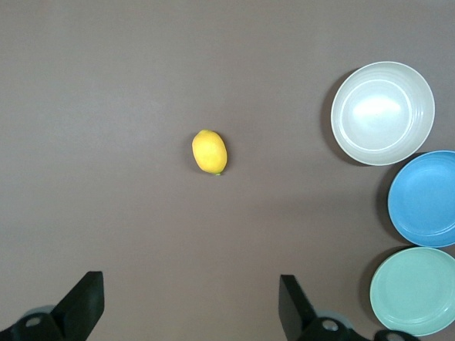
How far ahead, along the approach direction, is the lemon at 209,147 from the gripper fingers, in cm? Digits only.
40.2
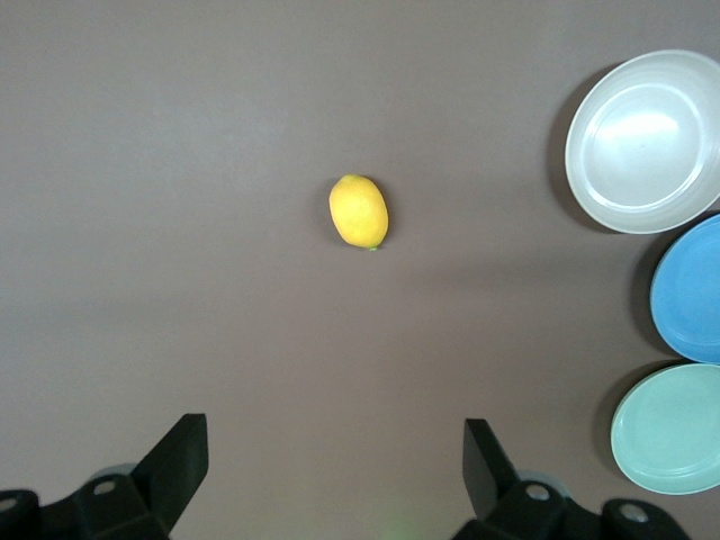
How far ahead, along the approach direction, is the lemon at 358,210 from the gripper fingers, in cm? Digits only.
32.7
